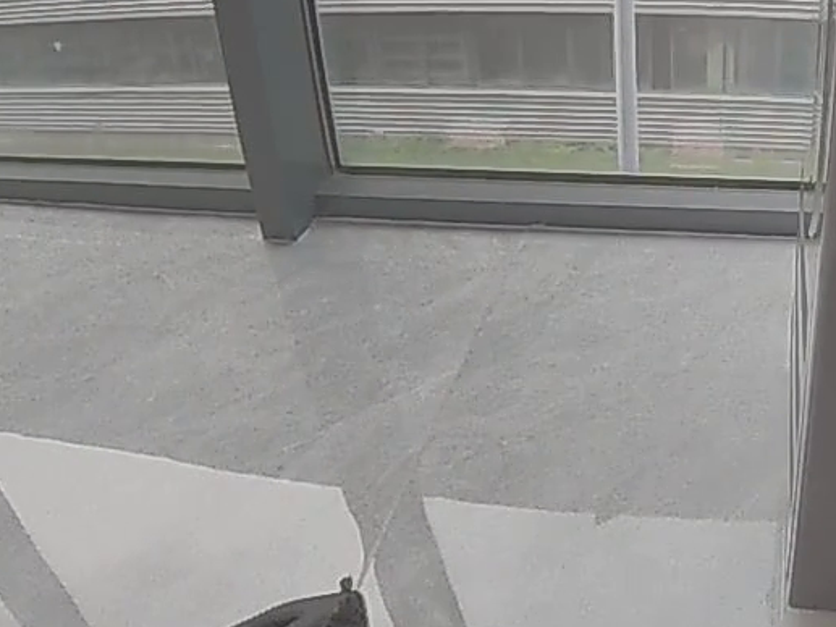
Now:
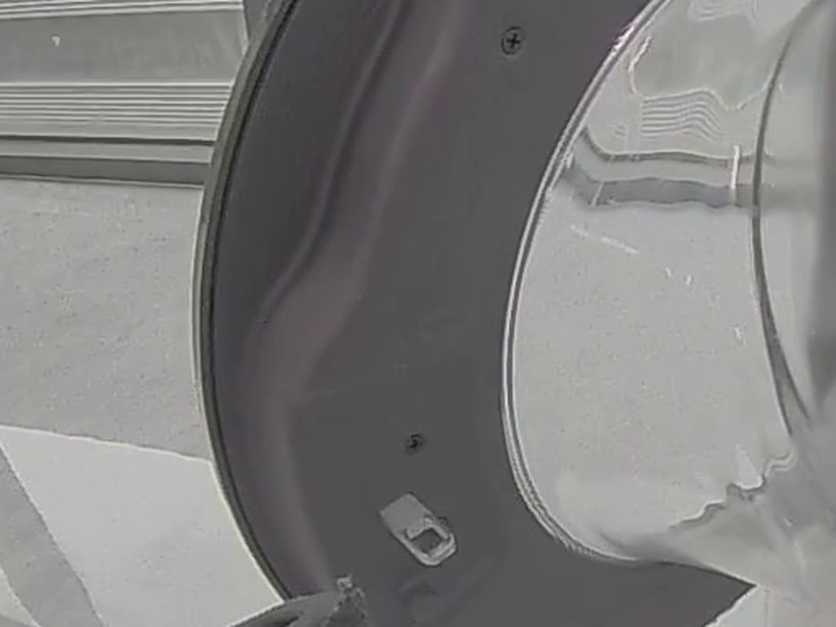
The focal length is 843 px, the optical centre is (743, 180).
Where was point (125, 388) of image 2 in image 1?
[108, 424]
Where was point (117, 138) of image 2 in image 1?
[95, 160]
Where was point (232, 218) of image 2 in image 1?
moved
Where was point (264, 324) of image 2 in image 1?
moved
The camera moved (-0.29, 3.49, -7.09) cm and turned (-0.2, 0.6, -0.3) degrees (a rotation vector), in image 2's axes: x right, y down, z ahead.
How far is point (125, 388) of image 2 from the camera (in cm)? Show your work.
In image 1: (108, 424)
Lens distortion: too large to triangulate
Depth by eye ≈ 89.2 cm
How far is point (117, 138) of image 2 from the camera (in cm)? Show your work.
In image 1: (95, 160)
Lens distortion: too large to triangulate
Depth by eye ≈ 141.1 cm
